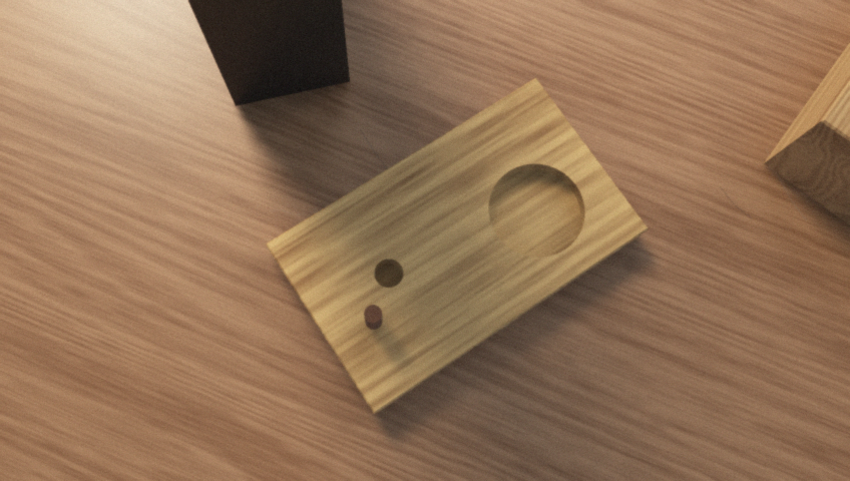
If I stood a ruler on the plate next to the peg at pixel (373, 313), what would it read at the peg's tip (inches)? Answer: about 0.7 in
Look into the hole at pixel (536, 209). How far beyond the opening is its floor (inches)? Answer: about 0.3 in
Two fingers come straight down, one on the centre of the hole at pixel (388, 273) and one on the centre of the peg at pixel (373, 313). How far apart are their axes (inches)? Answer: about 0.7 in
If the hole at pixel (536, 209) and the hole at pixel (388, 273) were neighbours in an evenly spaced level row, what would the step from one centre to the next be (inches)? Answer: about 2.3 in
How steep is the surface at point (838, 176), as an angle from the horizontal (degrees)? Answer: about 90°
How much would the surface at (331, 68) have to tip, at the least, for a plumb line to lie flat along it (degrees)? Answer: about 0°
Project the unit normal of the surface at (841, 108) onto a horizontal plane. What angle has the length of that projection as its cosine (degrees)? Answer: about 89°
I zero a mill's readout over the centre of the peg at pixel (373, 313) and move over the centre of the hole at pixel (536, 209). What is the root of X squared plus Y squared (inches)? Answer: about 2.9 in
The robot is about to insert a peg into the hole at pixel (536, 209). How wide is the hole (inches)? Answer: about 1.4 in
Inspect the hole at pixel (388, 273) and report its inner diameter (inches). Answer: about 0.4 in
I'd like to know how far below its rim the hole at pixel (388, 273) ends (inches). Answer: about 0.3 in
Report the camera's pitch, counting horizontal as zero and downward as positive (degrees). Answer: about 76°
